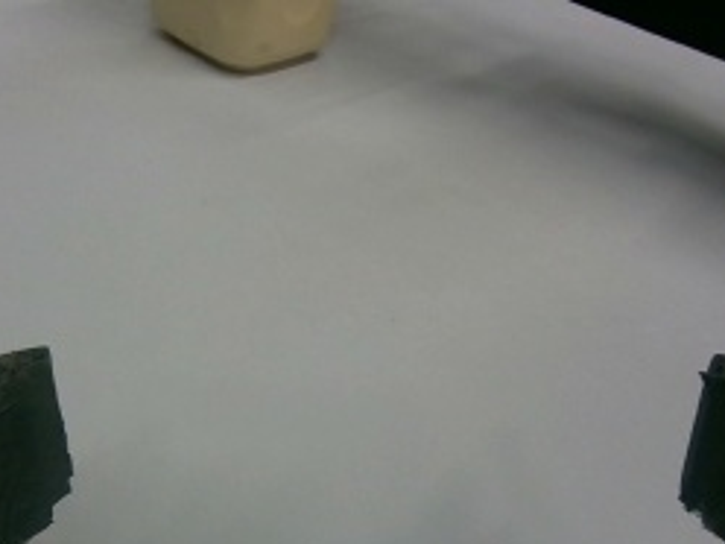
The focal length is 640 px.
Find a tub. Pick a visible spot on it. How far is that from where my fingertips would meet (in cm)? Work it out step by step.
Where the fingertips would meet: pixel (367, 393), depth ≈ 11.4 cm
Tub: pixel (244, 30), depth ≈ 31.7 cm
Forward = object depth − fingertip depth = 31.7 − 11.4 = 20.3 cm
Right of the fingertips ≈ -4.4 cm
Down from the fingertips ≈ -16.9 cm
Distance = √(forward² + right² + down²) = √(20.3² + (-4.4)² + (-16.9)²) = 26.8 cm
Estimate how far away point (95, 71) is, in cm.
31.4
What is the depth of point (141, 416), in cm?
17.6
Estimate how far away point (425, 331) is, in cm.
22.1
